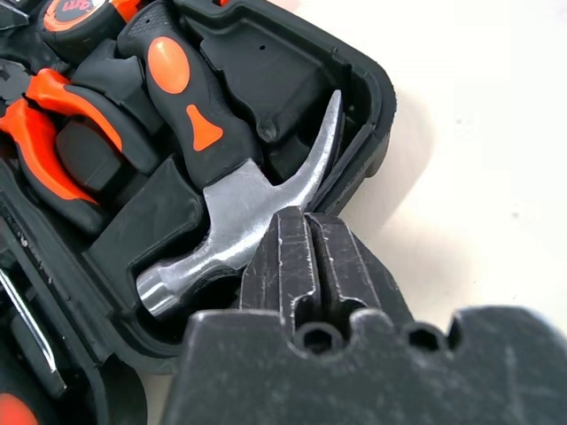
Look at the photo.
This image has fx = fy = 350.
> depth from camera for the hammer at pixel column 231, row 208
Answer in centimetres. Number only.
11.8
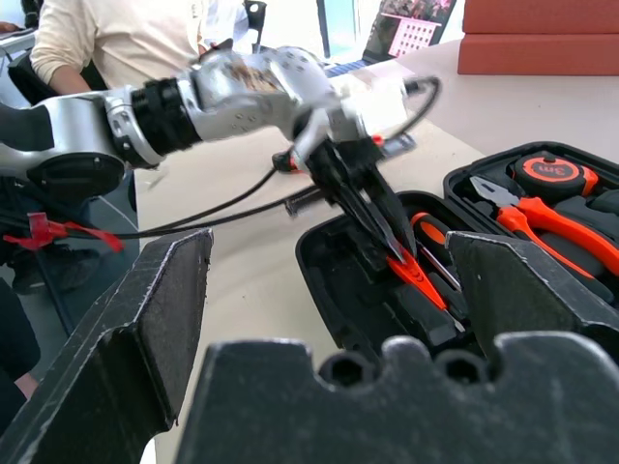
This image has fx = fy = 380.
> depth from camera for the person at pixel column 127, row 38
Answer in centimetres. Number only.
97.2
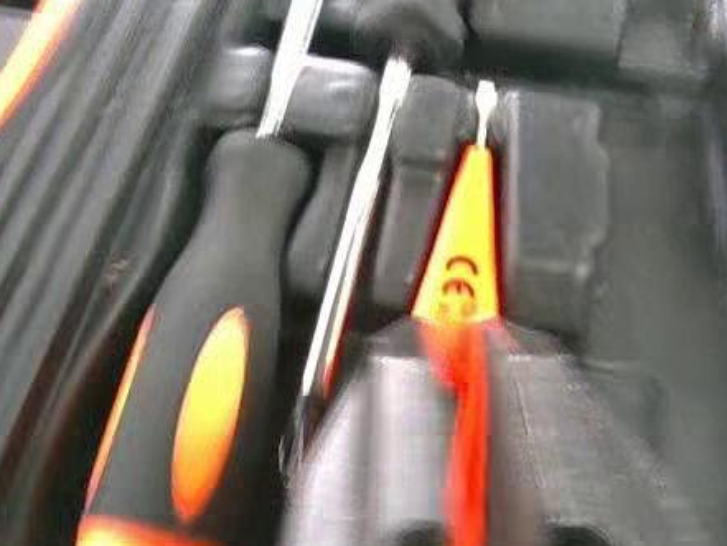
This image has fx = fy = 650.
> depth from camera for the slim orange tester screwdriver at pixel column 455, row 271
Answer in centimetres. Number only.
11.7
